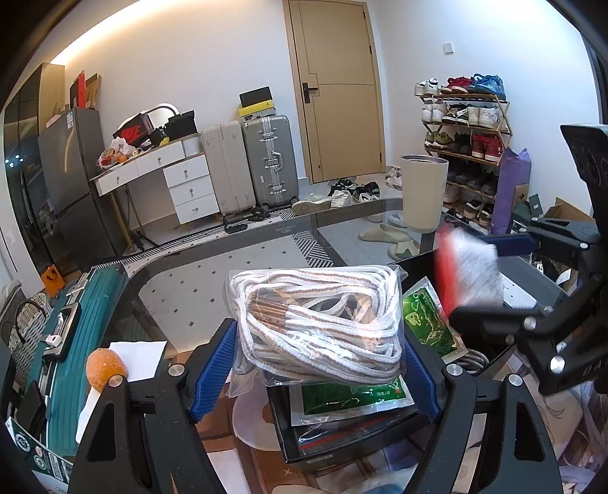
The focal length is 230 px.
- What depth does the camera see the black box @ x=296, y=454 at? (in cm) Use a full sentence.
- The black box @ x=296, y=454 sits 8.4 centimeters from the camera.
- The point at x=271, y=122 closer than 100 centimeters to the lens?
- No
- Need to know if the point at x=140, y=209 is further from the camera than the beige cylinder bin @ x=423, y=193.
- Yes
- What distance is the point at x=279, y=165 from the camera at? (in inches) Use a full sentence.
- From the viewpoint of this photo, the point at x=279, y=165 is 64.6 inches away.
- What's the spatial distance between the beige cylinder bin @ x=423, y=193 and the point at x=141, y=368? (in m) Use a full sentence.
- The real-world distance between the beige cylinder bin @ x=423, y=193 and the point at x=141, y=368 is approximately 0.474 meters.
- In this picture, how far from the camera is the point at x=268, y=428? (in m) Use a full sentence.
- From where the picture was taken, the point at x=268, y=428 is about 0.151 meters away.
